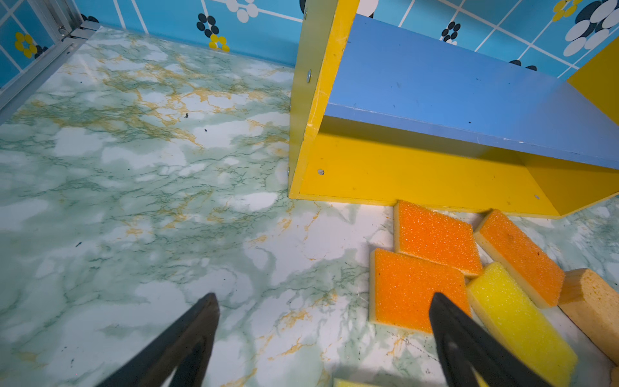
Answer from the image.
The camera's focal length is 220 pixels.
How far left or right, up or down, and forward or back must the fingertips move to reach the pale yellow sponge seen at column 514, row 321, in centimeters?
right: 22.8, down: 16.4, forward: 9.4
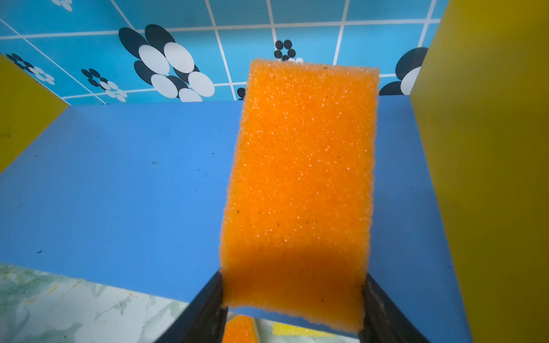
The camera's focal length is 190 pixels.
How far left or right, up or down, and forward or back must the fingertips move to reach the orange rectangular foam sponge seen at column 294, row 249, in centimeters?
right: 0.4, up: 2.3, back: 0.4
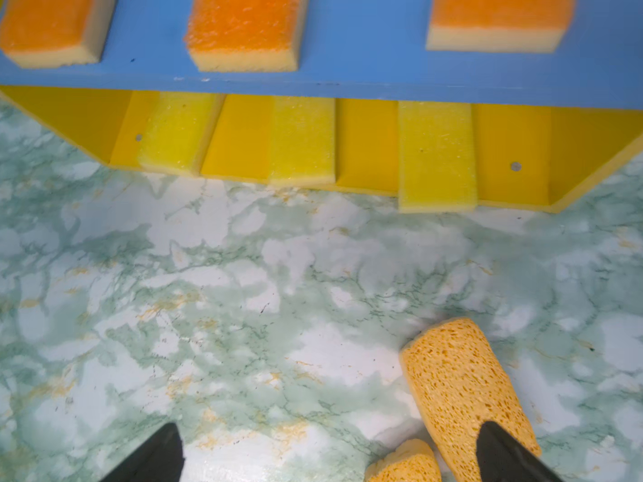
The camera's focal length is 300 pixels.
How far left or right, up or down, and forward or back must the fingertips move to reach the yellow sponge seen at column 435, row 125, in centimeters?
right: 11.2, up: 6.9, forward: 26.6
